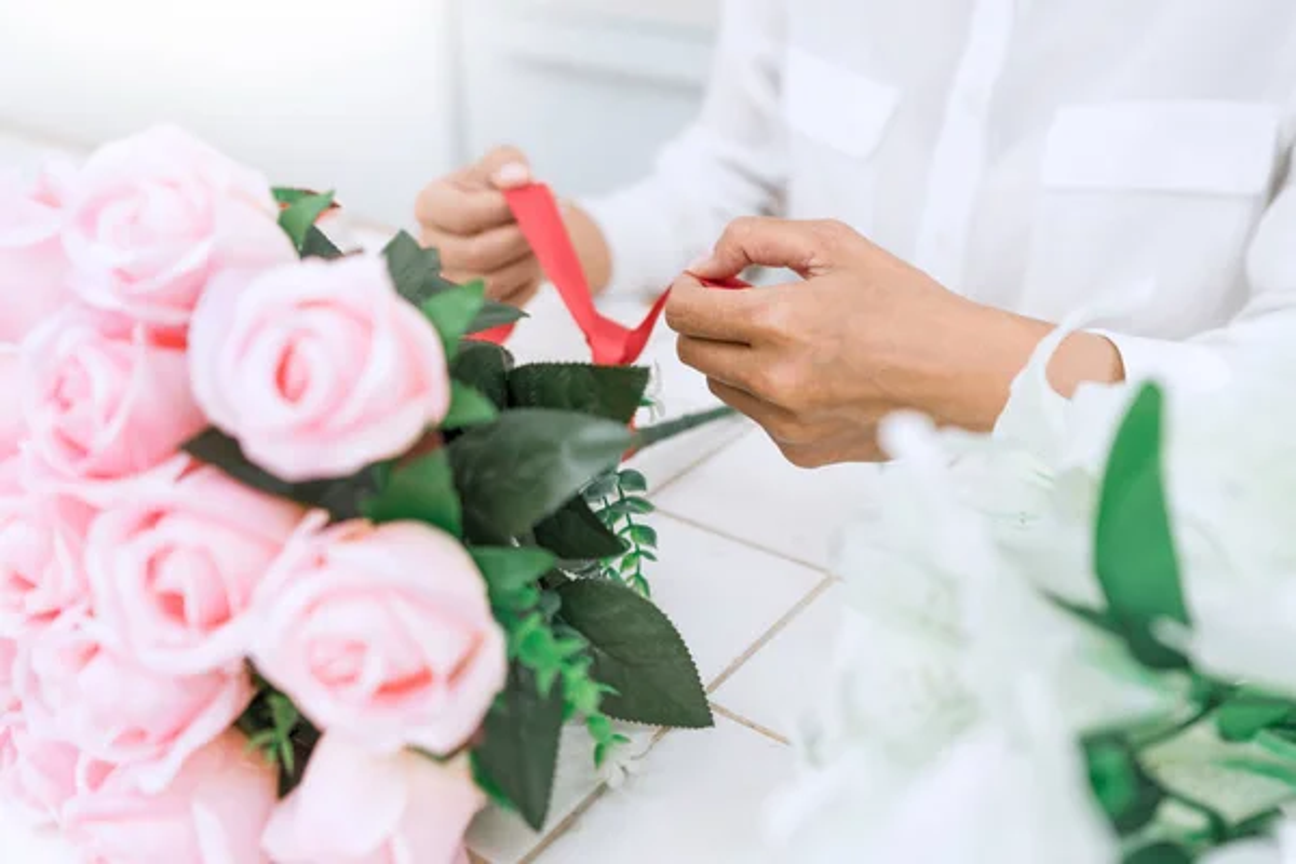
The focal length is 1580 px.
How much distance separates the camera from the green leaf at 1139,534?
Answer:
47.5 centimetres
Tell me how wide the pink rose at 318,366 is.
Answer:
8.3 centimetres
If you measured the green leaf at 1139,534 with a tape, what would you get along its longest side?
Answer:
8.3 centimetres
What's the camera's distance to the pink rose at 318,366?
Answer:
49.3 centimetres
